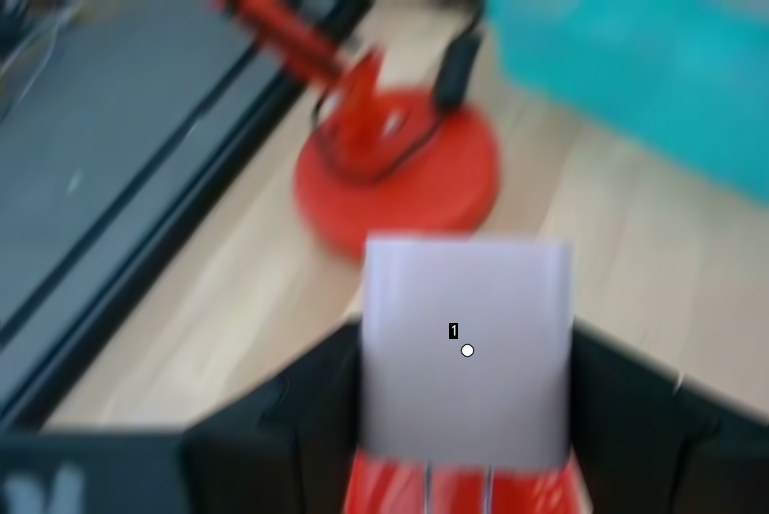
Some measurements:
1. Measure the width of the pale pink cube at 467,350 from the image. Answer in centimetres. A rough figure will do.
4
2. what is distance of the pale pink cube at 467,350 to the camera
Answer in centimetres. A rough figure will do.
8
